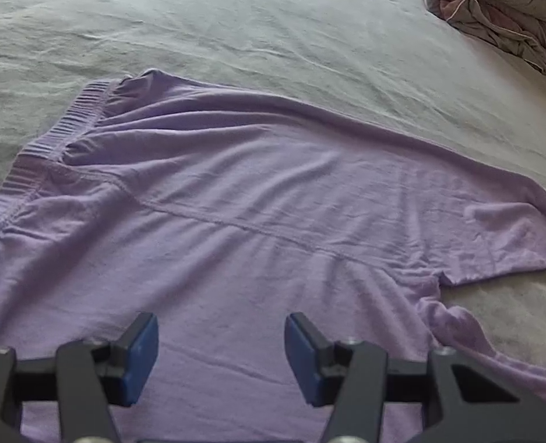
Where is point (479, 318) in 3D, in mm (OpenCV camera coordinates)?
(128, 58, 242)

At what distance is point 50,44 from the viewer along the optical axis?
0.330m

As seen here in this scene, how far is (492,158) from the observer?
1.361 ft

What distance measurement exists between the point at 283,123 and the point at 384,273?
0.144 m

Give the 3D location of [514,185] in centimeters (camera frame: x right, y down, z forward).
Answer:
(23.4, -3.3, 37.3)

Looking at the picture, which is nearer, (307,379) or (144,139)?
(307,379)

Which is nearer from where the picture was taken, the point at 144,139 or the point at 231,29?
the point at 144,139

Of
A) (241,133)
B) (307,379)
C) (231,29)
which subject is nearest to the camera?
(307,379)

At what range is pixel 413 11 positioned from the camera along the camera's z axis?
84.4cm

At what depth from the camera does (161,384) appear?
16.0 cm

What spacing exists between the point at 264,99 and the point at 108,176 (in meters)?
0.149

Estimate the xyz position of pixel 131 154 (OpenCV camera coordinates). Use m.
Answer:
(-0.081, -0.039, 0.242)

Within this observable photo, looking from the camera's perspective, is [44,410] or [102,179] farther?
[102,179]

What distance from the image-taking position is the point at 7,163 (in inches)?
8.53

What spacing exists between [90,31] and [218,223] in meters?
0.269

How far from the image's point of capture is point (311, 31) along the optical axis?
518 mm

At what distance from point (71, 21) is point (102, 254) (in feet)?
0.992

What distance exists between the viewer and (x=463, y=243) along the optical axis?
0.290 m

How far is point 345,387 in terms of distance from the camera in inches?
3.27

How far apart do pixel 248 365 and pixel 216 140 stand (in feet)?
0.515

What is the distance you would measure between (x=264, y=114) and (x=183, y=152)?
0.083 m

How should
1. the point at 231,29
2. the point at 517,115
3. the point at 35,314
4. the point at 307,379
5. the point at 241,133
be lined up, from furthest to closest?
1. the point at 517,115
2. the point at 231,29
3. the point at 241,133
4. the point at 35,314
5. the point at 307,379

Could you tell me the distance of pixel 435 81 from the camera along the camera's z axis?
1.726ft
